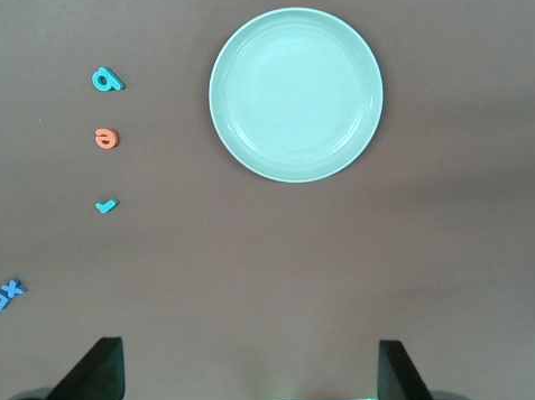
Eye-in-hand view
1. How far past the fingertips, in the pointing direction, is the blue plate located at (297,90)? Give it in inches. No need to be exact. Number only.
14
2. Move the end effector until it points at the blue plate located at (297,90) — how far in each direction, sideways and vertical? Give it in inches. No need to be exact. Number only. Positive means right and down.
[+1, -5]
